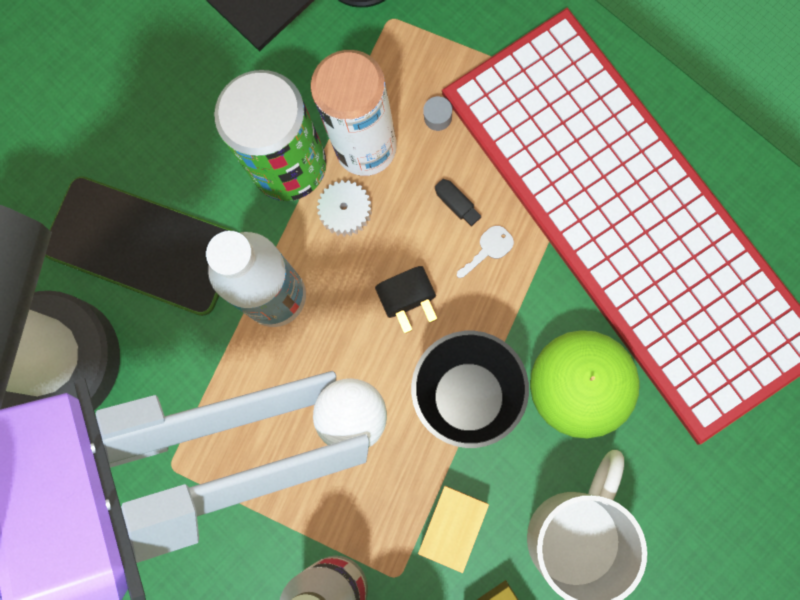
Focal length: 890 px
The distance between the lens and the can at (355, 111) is 0.632 meters.
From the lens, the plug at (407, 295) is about 0.717 meters away.
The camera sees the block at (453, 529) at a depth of 0.674 meters.
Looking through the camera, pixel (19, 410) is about 0.444 meters away.
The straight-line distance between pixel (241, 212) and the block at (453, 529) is 0.317 meters.
